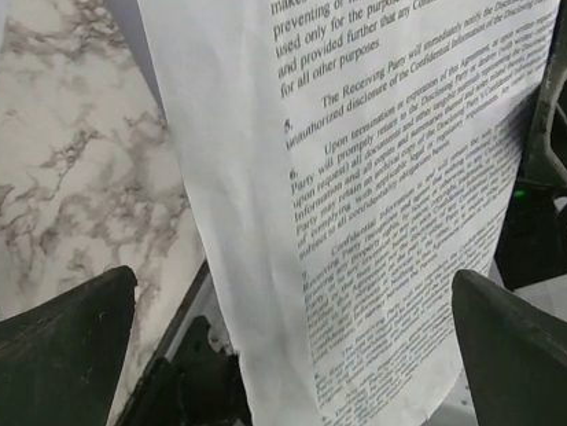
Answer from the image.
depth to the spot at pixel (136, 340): 52.5 cm
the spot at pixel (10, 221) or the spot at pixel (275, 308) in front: the spot at pixel (275, 308)
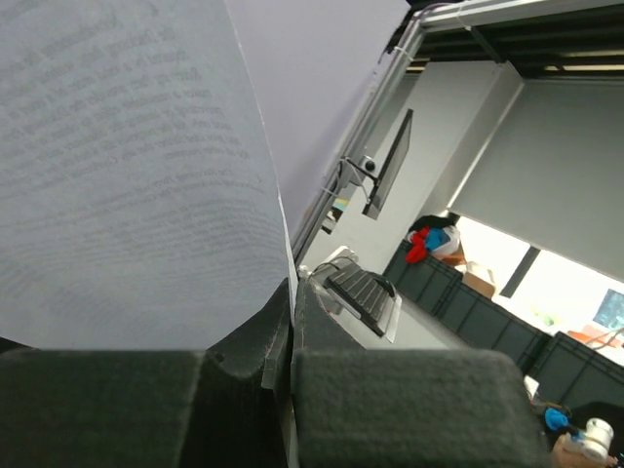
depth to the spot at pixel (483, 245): 272.8 cm
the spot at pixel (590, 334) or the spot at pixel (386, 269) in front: the spot at pixel (590, 334)
